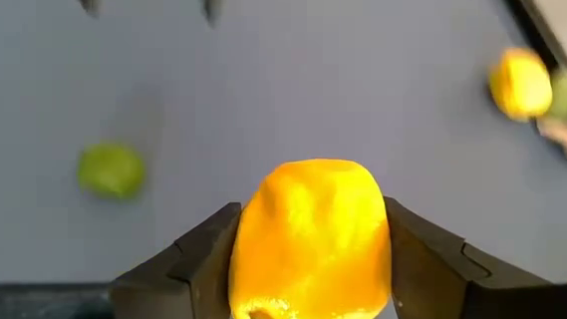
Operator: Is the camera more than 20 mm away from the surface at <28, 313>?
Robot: yes
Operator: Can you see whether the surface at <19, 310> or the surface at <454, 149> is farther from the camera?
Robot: surface at <454, 149>
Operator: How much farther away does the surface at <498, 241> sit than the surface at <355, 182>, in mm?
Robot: 221
